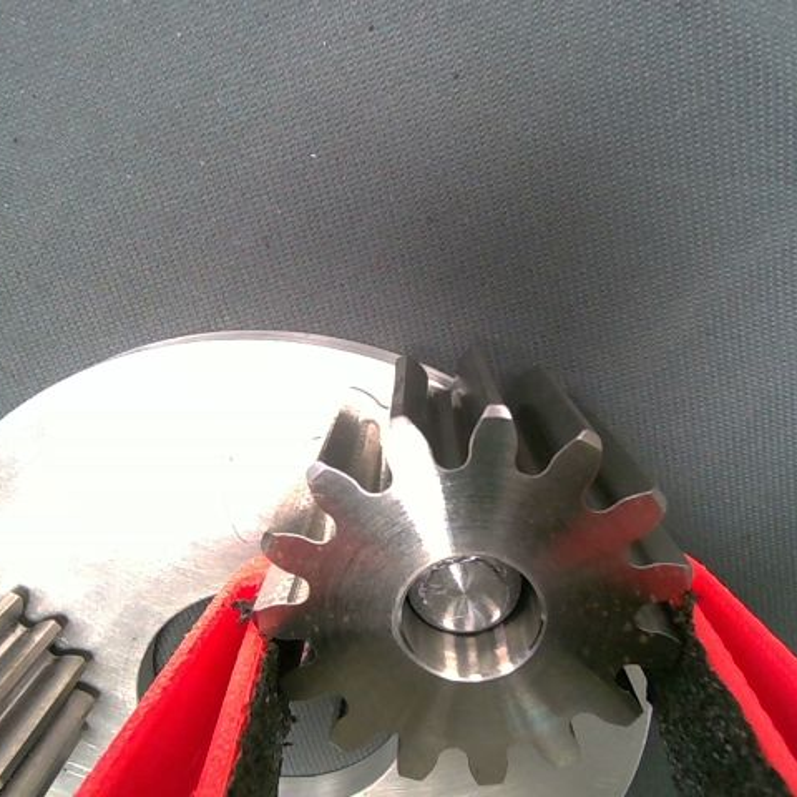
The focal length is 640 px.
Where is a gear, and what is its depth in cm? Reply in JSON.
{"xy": [464, 598], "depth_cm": 7.5}
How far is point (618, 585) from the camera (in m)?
0.071
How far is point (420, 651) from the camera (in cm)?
7.3
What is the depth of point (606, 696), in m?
0.074
